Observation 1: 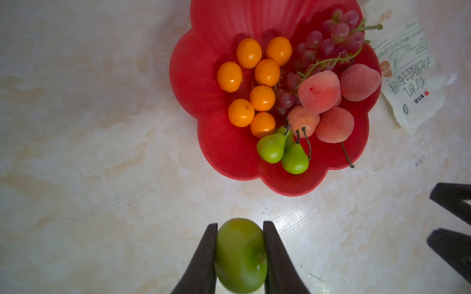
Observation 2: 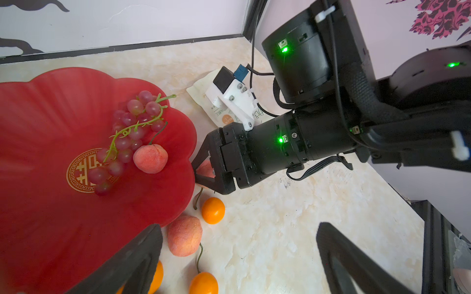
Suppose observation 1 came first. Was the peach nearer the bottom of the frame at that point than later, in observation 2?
no
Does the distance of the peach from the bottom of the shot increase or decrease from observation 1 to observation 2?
decrease
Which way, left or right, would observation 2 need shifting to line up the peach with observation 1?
right
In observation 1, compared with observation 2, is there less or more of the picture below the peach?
more
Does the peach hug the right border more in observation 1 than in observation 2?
yes
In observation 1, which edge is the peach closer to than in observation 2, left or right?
right
